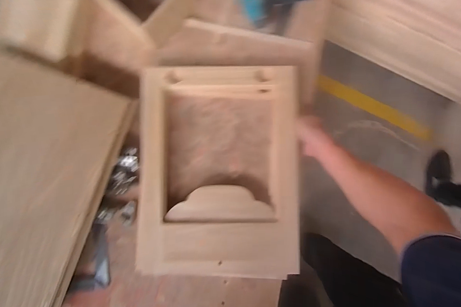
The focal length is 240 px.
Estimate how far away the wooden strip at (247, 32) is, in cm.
59.5
